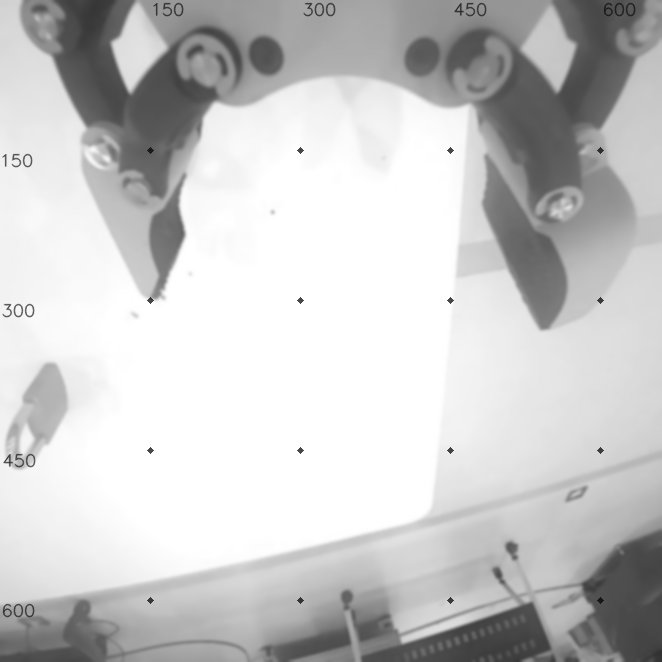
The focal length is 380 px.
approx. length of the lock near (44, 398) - 6.5 cm
